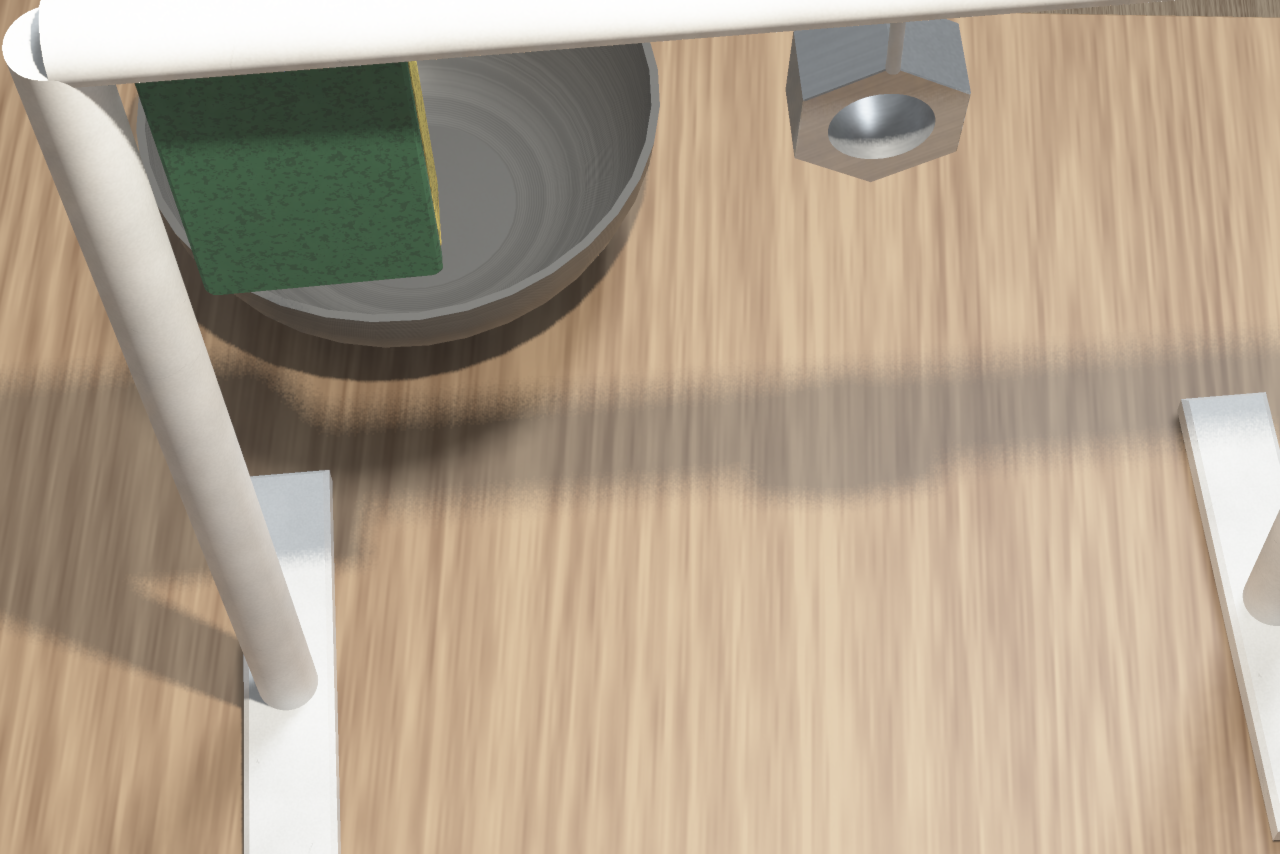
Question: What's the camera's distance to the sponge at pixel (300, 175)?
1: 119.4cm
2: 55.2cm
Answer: 2: 55.2cm

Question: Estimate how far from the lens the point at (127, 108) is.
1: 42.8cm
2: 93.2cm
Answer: 2: 93.2cm

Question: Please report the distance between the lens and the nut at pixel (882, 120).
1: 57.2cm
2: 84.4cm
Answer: 1: 57.2cm

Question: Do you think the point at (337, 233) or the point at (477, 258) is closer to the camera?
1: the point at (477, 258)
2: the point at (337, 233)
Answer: 2: the point at (337, 233)

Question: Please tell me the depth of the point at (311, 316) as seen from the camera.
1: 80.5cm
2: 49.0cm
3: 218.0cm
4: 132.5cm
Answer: 1: 80.5cm

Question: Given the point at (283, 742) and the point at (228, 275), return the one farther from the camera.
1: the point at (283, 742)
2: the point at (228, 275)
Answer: 1: the point at (283, 742)

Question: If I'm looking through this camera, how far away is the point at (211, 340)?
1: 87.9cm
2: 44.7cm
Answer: 1: 87.9cm

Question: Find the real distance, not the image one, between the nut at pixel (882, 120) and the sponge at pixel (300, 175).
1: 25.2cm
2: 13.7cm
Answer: 2: 13.7cm

